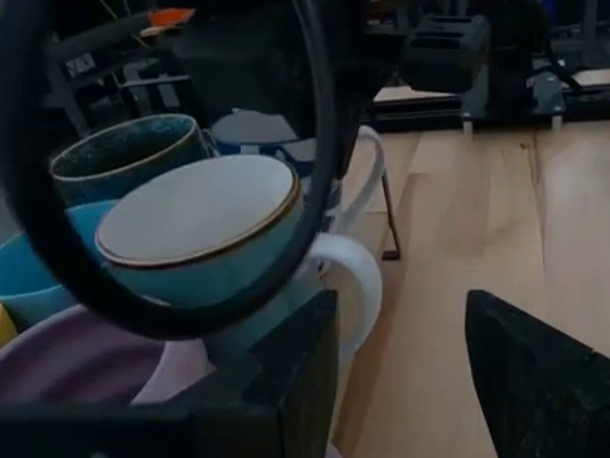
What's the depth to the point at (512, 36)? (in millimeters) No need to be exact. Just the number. 526
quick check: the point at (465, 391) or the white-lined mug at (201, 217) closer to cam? white-lined mug at (201, 217)
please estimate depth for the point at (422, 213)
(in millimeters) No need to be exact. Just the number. 470
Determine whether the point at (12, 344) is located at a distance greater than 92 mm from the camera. yep
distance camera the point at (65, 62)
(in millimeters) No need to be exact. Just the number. 3686
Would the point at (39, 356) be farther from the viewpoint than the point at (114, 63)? nope
